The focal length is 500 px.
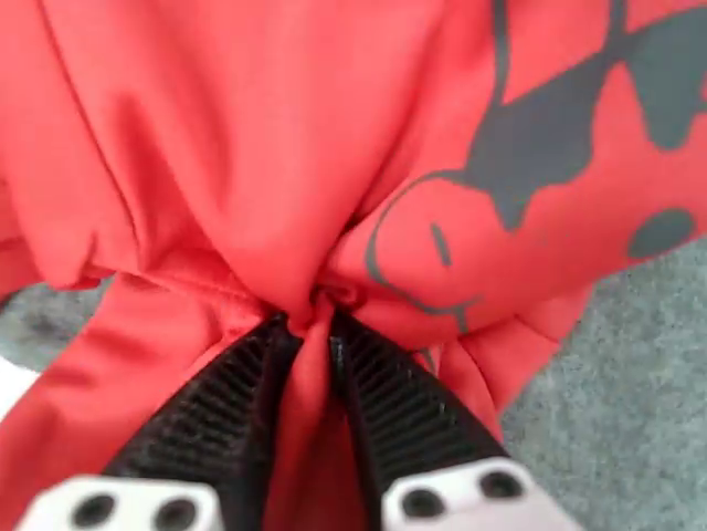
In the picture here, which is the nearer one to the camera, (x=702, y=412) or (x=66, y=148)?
(x=66, y=148)

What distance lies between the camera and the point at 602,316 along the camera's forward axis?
13.6cm

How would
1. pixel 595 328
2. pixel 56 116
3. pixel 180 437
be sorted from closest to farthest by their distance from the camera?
pixel 180 437
pixel 56 116
pixel 595 328

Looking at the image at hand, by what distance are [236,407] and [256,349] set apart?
1.8cm

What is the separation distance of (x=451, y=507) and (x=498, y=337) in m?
0.059

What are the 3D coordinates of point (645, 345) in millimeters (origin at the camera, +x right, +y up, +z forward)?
(81, -24, 138)

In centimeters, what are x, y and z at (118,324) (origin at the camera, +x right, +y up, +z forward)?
(-5.5, -1.6, 12.2)

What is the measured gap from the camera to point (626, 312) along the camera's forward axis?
13.6 cm

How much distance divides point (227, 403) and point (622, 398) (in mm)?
109

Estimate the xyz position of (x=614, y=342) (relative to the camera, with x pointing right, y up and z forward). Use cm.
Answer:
(7.2, -2.3, 13.7)

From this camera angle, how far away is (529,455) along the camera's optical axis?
0.460 feet

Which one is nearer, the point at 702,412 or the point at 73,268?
the point at 73,268

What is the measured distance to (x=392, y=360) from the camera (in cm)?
10.7

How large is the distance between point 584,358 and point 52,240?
137 millimetres

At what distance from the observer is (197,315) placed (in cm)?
12.2

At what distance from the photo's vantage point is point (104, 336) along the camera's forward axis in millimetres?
121

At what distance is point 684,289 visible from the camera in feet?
0.447

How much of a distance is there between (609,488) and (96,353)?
0.143m

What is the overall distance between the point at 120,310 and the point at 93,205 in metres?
0.026

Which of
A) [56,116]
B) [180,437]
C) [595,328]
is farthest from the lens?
[595,328]

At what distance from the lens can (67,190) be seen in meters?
0.112

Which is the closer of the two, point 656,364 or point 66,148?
point 66,148

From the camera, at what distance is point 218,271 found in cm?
12.1
